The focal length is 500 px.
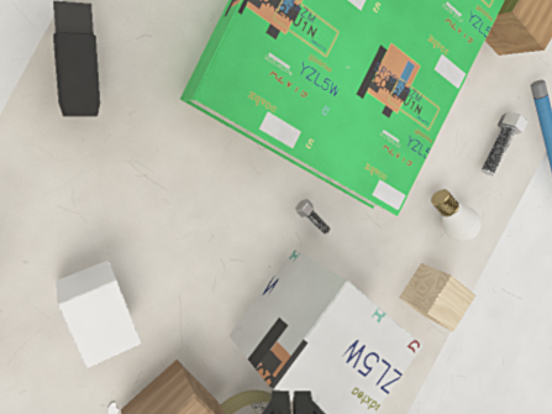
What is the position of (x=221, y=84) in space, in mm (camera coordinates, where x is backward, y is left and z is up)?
(-248, 27, 61)

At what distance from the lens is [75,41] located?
22.3 centimetres

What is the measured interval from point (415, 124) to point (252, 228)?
4.59 inches

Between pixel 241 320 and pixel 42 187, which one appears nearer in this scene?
pixel 42 187

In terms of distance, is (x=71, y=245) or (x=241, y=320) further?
(x=241, y=320)

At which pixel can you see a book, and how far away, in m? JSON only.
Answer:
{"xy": [346, 72], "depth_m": 0.276}

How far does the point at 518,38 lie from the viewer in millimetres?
325

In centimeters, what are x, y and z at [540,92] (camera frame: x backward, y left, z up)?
(-36.6, -19.1, 8.3)

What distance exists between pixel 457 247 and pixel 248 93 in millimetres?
209

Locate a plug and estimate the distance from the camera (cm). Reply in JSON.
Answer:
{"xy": [75, 59], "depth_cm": 22.4}

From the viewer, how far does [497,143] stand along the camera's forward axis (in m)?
0.359

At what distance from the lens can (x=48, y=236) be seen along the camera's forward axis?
25.1cm

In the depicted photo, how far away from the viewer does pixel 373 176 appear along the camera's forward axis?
0.296 metres

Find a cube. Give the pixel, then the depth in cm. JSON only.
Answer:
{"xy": [437, 297], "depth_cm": 33.2}

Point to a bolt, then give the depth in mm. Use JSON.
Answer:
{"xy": [311, 215], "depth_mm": 306}

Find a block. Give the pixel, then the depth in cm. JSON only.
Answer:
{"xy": [96, 314], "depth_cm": 23.4}

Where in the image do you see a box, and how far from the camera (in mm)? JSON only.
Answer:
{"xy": [325, 342], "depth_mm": 259}

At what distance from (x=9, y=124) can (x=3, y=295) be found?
0.087 m

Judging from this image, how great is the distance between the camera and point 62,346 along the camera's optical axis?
0.867 ft

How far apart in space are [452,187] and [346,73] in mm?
135

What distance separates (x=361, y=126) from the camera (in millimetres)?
286

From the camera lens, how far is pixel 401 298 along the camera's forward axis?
35.4 cm
